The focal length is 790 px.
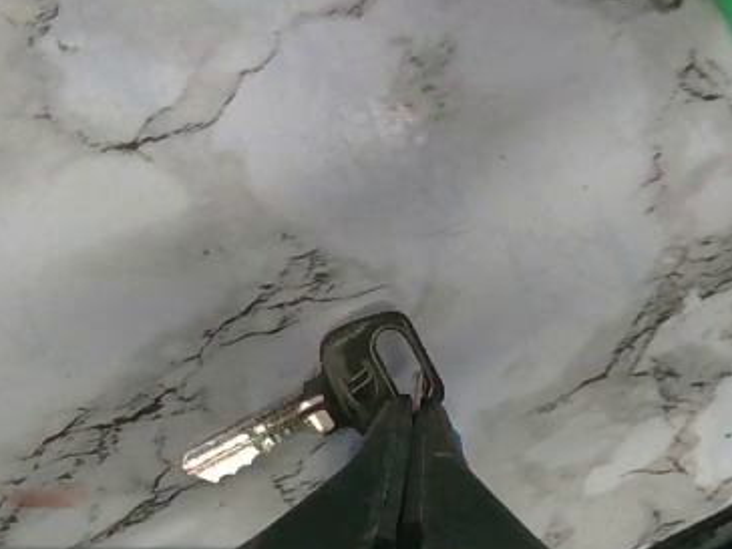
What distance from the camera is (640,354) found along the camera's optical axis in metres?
0.181

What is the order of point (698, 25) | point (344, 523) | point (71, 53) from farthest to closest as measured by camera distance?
point (698, 25), point (71, 53), point (344, 523)

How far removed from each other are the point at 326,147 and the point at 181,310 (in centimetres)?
4.0

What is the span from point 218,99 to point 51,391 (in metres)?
0.060

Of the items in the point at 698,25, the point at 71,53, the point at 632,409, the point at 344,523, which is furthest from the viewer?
the point at 632,409

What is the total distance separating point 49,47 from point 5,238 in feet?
0.104

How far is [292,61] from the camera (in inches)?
5.40

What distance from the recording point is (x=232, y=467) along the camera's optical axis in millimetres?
162

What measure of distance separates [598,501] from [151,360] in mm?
117

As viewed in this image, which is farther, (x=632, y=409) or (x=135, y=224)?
(x=632, y=409)

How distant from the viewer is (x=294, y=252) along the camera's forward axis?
0.150 metres

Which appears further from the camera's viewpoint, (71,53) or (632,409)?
(632,409)

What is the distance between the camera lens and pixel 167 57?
132mm

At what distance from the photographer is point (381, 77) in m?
0.142

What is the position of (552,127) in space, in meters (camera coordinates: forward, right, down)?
(0.154, 0.037, -0.029)

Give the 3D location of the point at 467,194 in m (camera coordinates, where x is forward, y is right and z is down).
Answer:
(0.155, 0.020, -0.016)

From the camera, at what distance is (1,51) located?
4.96 inches

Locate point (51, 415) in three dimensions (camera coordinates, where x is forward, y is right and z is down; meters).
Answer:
(0.148, -0.057, 0.026)

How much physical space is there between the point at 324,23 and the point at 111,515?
0.103 meters

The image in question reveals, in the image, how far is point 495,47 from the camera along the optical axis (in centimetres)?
14.5

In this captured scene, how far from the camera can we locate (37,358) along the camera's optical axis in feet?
0.473
